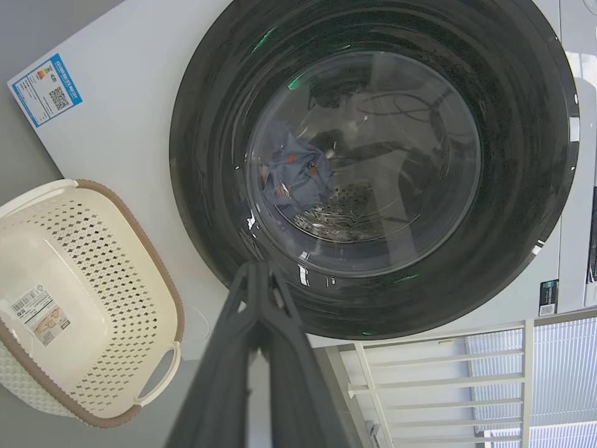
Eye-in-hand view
> Checking: how far is pixel (16, 261) from my camera right now (cm)?
36.6 centimeters.
> Given pixel (440, 182) and pixel (154, 235), return the one farther from the camera.
Pixel (154, 235), I'd say.
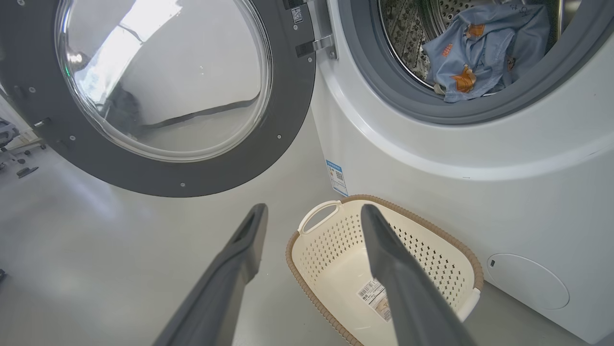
> Checking: how far is pixel (488, 124) from my camera right now (cm)?
28.0 centimeters.
> Given pixel (61, 59) and pixel (376, 154), return the one farther from the camera.
Pixel (376, 154), I'd say.
